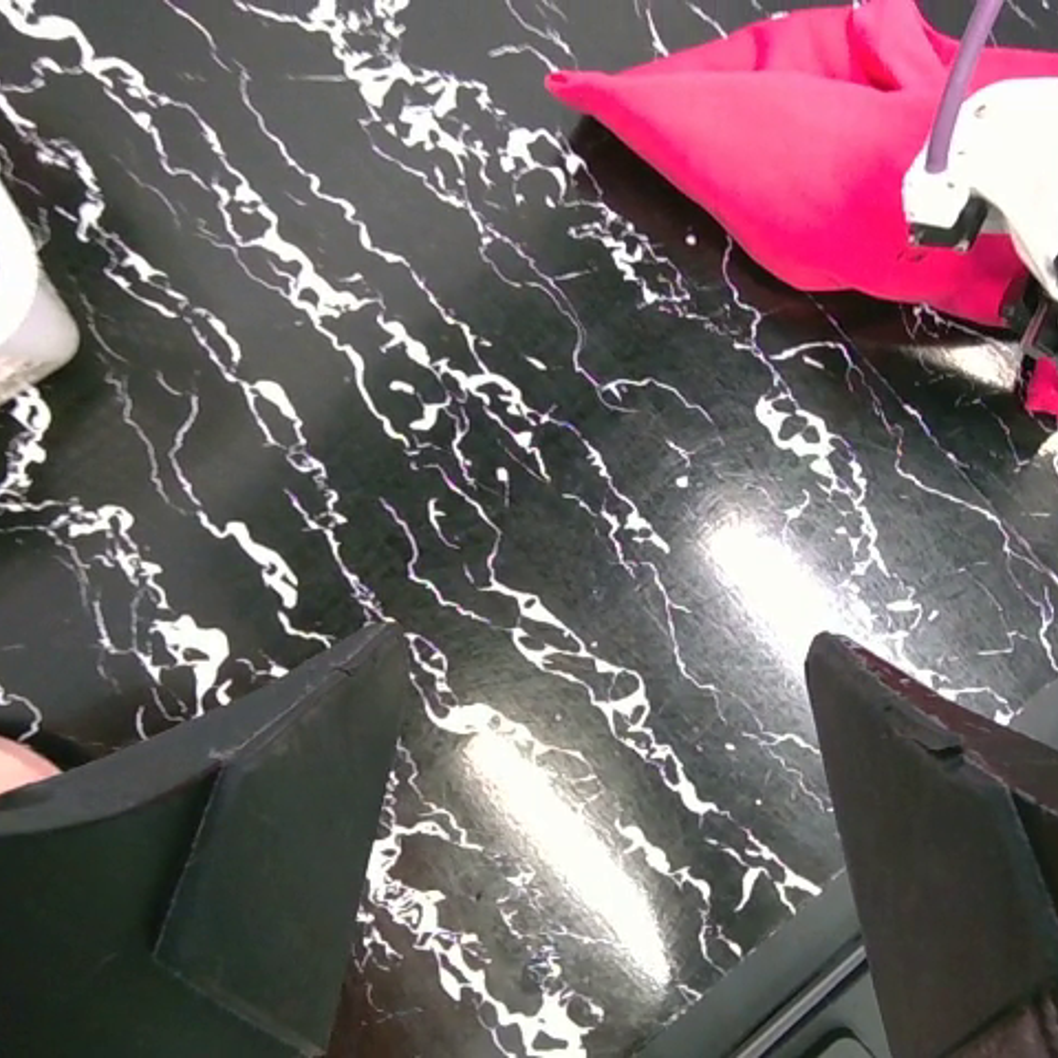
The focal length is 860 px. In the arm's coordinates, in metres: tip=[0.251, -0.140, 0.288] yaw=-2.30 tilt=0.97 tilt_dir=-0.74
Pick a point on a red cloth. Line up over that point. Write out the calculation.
Red cloth: pixel (787, 122)
Where the gripper would land: (606, 637)
Gap right in the picture ≈ 0.078 m
Gap up in the picture ≈ 0.232 m
Picture right, in the arm's axes = (cos(yaw), sin(yaw)) = (cos(-2.30), sin(-2.30)) = (-0.666, -0.746)
Picture up, in the arm's axes = (-sin(yaw), cos(yaw)) = (0.746, -0.666)
Move = gap right * picture right + gap up * picture up = 0.078 * (-0.666, -0.746) + 0.232 * (0.746, -0.666) = (0.121, -0.213) m
Goal = tip + move = (0.251, -0.140) + (0.121, -0.213) = (0.372, -0.353) m
Distance to move = sqrt(0.121^2 + (-0.213)^2) = 0.245 m
Already lined up (within 0.02 m)? 0.245 >= 0.02, so no
